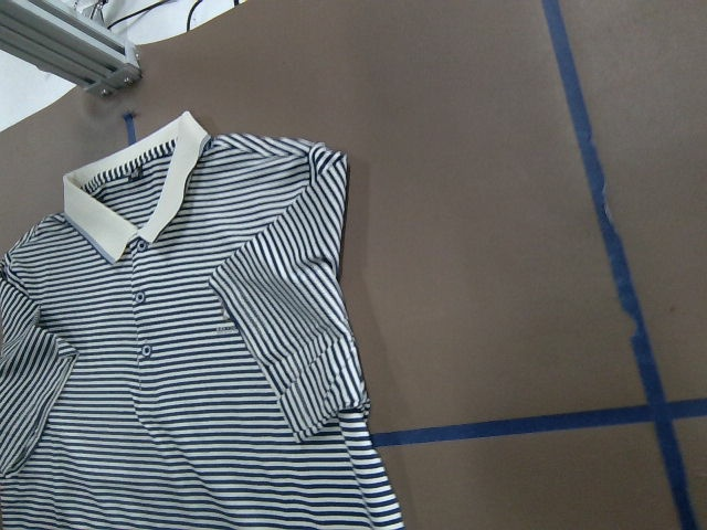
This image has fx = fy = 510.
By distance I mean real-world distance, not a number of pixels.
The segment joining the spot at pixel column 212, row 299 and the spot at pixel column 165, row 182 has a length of 12.3 cm.
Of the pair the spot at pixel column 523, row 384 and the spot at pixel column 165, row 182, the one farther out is the spot at pixel column 165, row 182.
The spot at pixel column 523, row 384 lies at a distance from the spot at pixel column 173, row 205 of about 33.2 cm.
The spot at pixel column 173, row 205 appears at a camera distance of 46.6 cm.
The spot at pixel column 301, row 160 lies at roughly 41.8 cm from the camera.
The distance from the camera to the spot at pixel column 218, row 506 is 41.9 cm.
